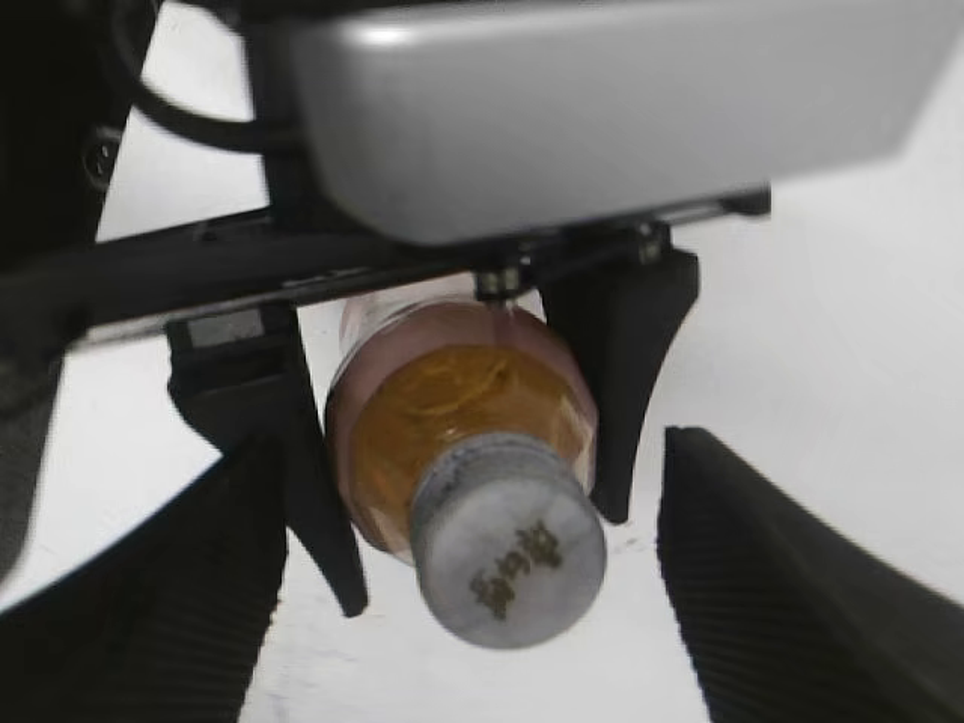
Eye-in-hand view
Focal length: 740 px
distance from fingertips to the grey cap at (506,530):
0.014 meters
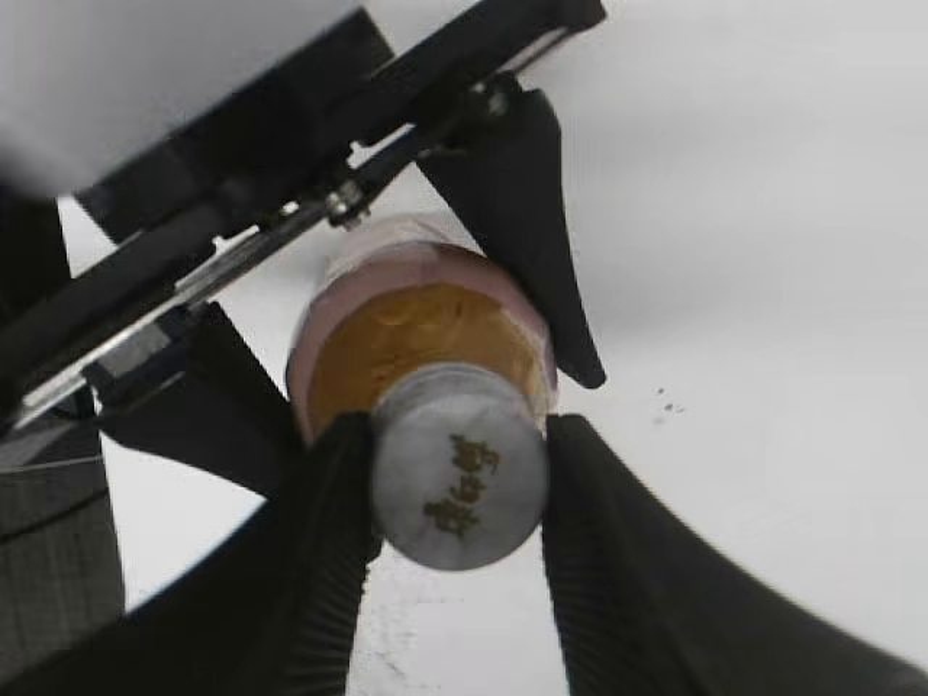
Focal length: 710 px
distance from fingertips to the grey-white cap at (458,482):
0.014 meters
